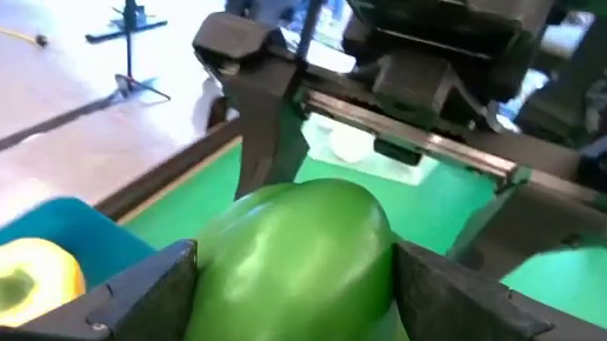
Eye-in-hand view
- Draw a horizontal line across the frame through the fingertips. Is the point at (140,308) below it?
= yes
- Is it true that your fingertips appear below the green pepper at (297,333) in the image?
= no
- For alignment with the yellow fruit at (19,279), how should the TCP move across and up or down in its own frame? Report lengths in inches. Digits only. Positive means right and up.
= -6.0, -2.7
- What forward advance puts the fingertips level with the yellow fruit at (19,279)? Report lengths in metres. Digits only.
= 0.092
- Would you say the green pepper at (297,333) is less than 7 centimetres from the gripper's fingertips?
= yes
